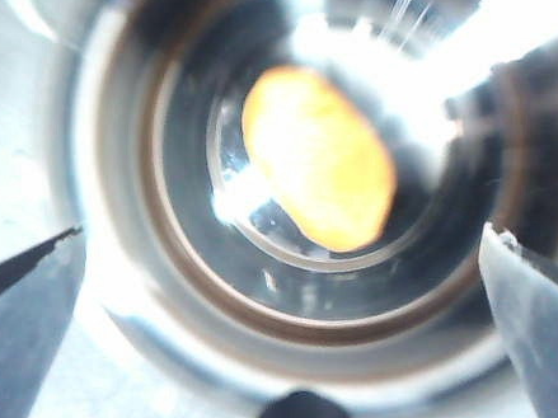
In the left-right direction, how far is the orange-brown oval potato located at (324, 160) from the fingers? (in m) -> right by 0.014 metres
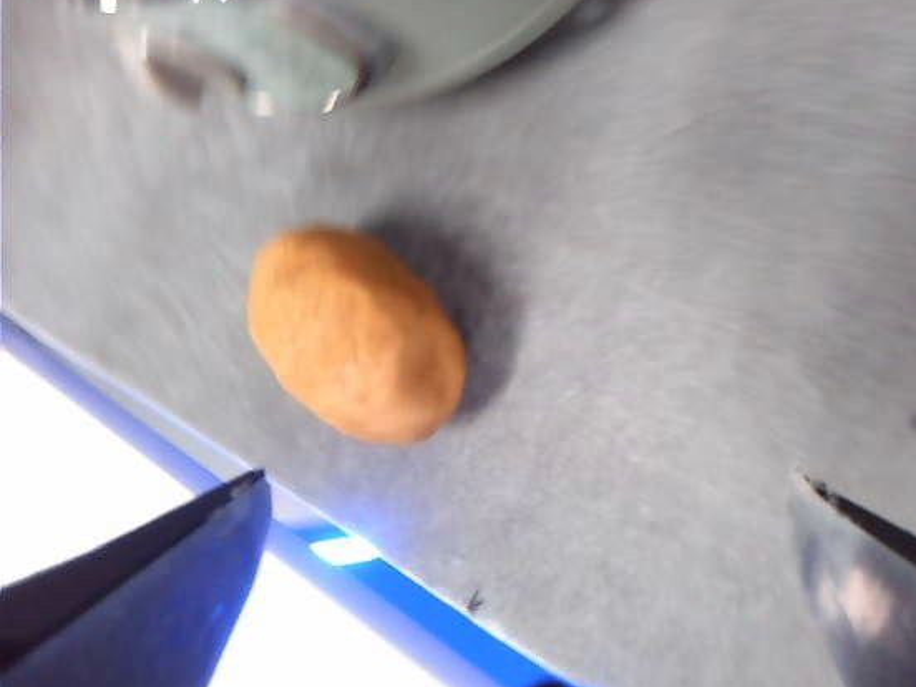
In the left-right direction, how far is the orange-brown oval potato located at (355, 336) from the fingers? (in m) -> left by 0.062 metres
